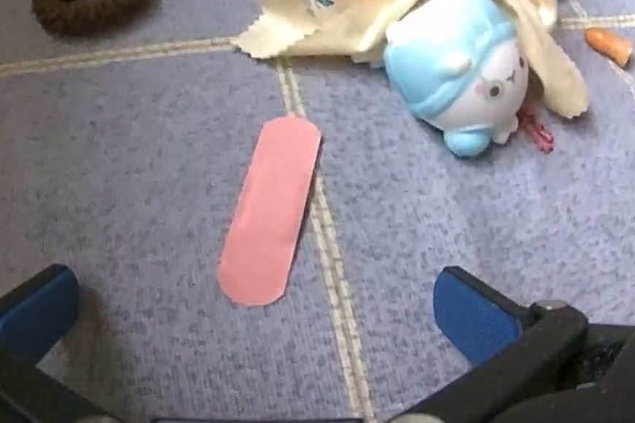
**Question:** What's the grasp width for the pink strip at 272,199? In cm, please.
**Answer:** 2.1 cm.

